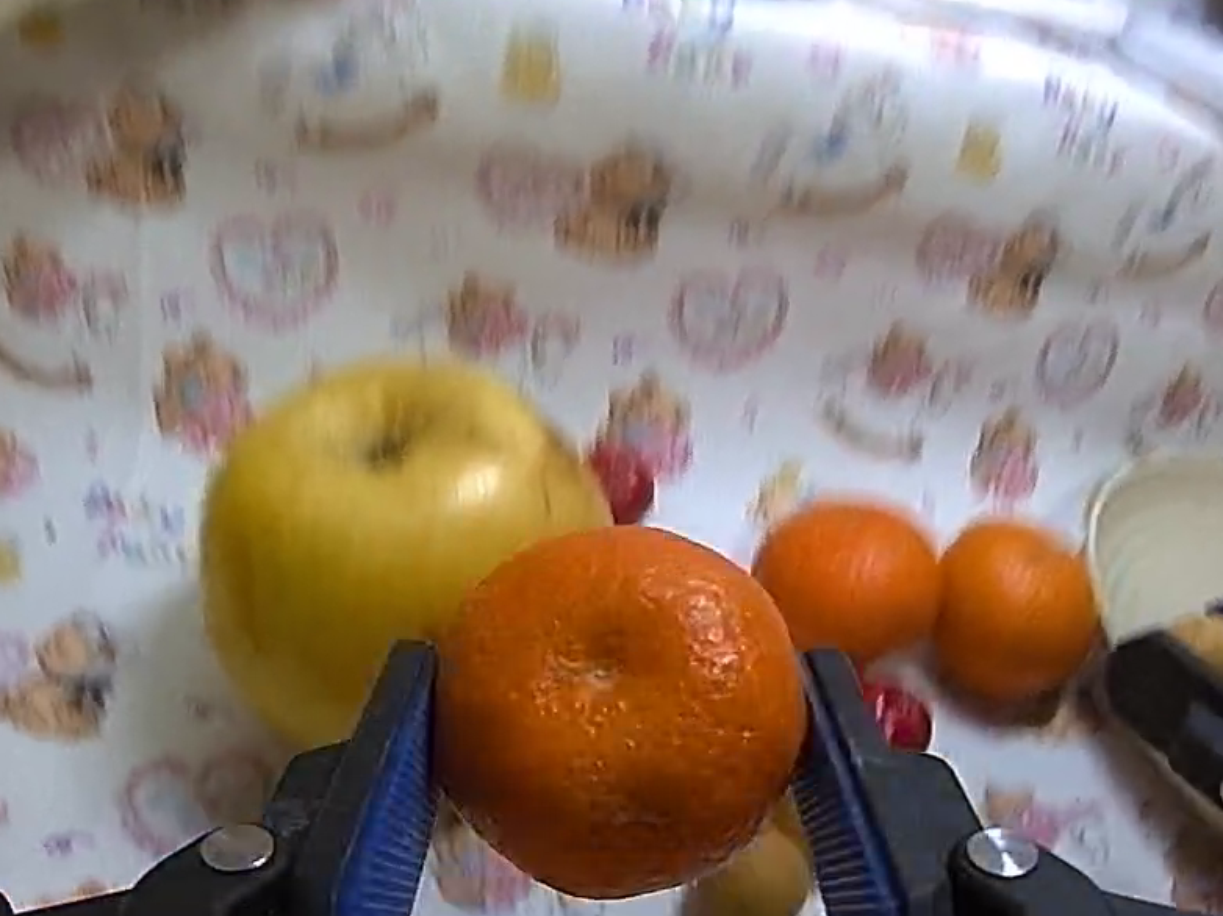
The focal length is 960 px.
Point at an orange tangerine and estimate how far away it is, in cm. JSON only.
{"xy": [623, 715], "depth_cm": 9.6}
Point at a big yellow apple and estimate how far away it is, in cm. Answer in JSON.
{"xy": [372, 543], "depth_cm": 16.2}
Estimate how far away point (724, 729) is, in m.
0.10
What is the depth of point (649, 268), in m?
0.27
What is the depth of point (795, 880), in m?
0.17
